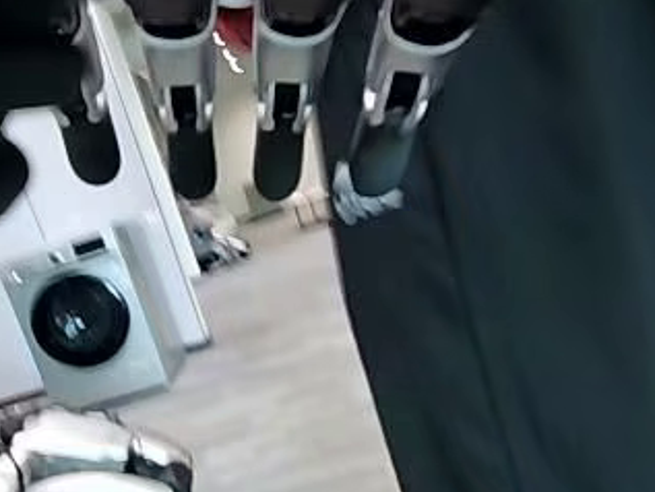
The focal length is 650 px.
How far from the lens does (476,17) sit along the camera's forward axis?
0.377ft

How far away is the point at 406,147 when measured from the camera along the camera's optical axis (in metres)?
0.16

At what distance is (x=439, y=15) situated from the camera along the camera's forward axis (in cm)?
11.4

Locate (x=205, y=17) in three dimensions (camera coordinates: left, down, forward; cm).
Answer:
(2.5, -4.7, 13.5)

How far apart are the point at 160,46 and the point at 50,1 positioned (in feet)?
0.26

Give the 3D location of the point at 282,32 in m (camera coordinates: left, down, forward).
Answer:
(0.010, -0.046, 0.142)

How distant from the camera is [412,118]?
0.15m

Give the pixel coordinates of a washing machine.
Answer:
(83, 309)

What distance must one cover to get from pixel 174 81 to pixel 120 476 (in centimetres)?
160.6

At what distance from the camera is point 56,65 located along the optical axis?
2.57 inches

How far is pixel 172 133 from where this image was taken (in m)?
0.16

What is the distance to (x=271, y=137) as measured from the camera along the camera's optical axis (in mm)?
170

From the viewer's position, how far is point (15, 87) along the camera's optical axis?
0.205ft
